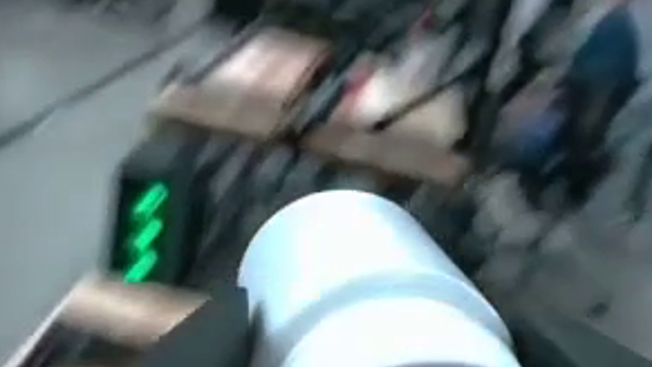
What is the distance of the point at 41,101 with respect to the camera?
13.561ft

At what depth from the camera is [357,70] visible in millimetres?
2414

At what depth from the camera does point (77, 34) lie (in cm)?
520.6

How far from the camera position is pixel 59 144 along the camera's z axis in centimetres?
366.7

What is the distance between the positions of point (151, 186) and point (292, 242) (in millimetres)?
2134

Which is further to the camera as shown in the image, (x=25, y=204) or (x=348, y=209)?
(x=25, y=204)

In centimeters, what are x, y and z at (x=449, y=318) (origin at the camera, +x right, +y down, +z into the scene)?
(1.4, 1.6, 8.5)

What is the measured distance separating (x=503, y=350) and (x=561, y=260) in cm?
295.9

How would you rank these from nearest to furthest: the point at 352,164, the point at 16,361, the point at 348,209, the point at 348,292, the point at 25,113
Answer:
1. the point at 348,292
2. the point at 348,209
3. the point at 16,361
4. the point at 352,164
5. the point at 25,113

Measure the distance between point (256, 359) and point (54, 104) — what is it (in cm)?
441.7

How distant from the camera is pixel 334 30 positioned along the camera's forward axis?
2971 mm

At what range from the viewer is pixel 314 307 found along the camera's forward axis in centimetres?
9.1

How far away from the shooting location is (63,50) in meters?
5.13

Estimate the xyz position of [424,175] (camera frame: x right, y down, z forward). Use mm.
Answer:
(243, -18, 1794)

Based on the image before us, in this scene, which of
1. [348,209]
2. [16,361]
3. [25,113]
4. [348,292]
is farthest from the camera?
[25,113]

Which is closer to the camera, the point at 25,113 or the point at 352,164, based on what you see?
the point at 352,164

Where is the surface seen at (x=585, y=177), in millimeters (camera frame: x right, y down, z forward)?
(813, -16, 2270)

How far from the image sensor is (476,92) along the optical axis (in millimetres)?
1943

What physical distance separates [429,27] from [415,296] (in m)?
2.84

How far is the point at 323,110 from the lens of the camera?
2.07 m

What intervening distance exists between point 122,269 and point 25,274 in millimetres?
482

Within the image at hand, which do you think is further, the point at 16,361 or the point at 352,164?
the point at 352,164

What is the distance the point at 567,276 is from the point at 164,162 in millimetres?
1626
